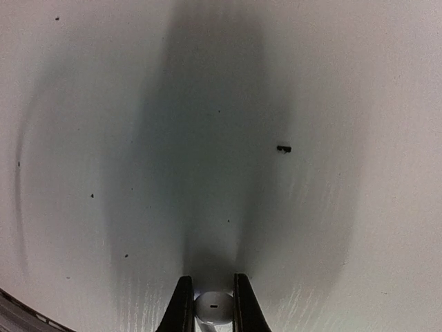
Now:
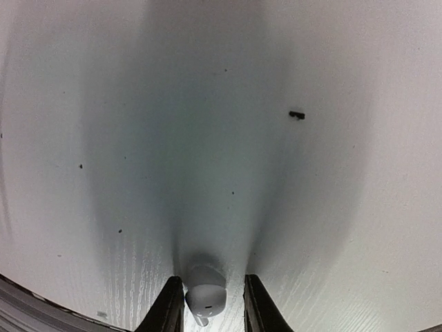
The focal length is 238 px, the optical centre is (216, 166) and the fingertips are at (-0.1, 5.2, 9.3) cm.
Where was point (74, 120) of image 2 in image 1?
[86, 155]
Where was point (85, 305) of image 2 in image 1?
[89, 328]
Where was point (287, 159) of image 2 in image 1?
[276, 189]
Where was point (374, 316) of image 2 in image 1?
out of view
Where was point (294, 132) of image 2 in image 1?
[281, 164]
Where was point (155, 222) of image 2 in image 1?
[158, 247]
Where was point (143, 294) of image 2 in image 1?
[147, 317]
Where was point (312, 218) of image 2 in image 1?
[304, 242]
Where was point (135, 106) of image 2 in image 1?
[140, 144]
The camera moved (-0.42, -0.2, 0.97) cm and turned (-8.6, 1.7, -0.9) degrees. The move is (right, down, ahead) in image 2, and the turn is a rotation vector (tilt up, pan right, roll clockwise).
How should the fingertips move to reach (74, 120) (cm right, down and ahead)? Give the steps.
In image 1: (86, 155)
Lens distortion: too large to triangulate
Depth by eye ~ 7.7 cm
Right of the camera ~ -5.3 cm
Down from the camera ~ -1.7 cm
From the fingertips = (right, down, depth) - fingertips = (-5.3, -1.7, 7.7) - (-0.1, 5.2, 9.3) = (-5.2, -6.9, -1.6) cm
Would the fingertips close on that exact spot? no
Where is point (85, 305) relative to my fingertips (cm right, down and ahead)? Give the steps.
In image 1: (89, 328)
Lens distortion: too large to triangulate
Depth by eye ~ 10.9 cm
Right of the camera ~ -7.7 cm
Down from the camera ~ 8.2 cm
From the fingertips = (right, down, depth) - fingertips = (-7.7, 8.2, 10.9) - (-0.1, 5.2, 9.3) = (-7.6, 3.0, 1.6) cm
Would the fingertips close on that exact spot? no
